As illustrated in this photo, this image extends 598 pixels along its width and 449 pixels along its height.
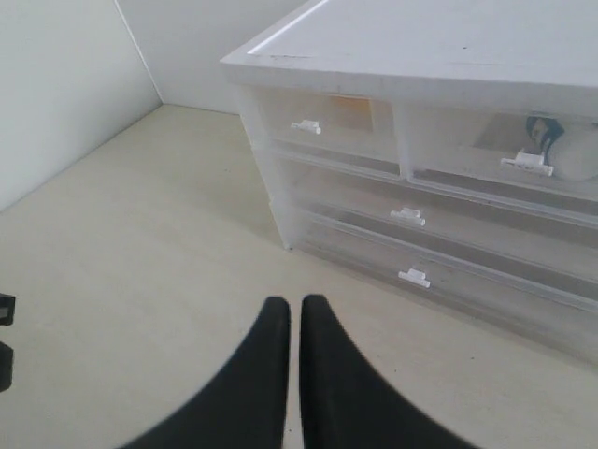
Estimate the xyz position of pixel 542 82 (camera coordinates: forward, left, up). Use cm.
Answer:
(25.8, -13.6, 6.7)

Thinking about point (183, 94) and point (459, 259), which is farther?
point (183, 94)

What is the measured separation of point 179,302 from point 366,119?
0.320m

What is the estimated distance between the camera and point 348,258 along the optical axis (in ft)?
1.660

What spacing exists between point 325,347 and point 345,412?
0.021 meters

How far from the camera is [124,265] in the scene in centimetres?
63.0

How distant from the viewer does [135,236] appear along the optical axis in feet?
2.232

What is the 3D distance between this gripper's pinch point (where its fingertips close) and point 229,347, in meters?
0.379

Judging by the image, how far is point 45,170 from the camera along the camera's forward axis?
89.0 centimetres

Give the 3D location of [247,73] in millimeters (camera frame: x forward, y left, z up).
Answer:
(399, 43, 113)

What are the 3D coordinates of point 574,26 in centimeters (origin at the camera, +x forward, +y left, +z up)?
(30.6, -18.3, 11.7)

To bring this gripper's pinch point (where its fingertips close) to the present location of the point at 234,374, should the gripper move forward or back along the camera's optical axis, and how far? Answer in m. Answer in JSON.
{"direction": "back", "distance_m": 0.041}

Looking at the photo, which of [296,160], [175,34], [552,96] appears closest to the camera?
[552,96]

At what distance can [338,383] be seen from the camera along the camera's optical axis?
77mm

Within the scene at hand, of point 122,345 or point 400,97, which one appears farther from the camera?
point 122,345

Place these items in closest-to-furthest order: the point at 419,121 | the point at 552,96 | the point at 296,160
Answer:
the point at 552,96 → the point at 419,121 → the point at 296,160

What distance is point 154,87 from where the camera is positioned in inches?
40.62

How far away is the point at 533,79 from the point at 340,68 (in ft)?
0.438

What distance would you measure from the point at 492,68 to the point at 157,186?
614 millimetres

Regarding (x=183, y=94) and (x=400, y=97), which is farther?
(x=183, y=94)

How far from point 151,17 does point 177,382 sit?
0.689 m

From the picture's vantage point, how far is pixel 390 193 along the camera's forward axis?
403mm

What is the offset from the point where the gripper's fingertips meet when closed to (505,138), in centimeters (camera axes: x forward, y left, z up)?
(18.7, -13.9, 7.5)

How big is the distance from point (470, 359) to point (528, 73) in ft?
0.813

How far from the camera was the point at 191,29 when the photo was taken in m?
0.823

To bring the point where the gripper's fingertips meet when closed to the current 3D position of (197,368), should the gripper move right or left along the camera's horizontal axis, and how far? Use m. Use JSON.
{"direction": "left", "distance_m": 0.099}

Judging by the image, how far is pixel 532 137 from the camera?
0.973 feet
